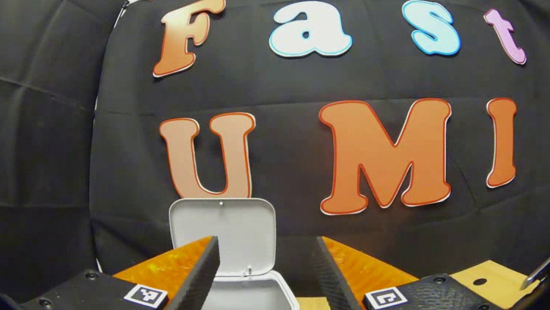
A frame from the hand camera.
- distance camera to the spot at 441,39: 52.9 cm
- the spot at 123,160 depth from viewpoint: 69.5 cm
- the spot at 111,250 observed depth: 66.0 cm
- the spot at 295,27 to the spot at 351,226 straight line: 68.4 cm
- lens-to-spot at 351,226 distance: 59.1 cm
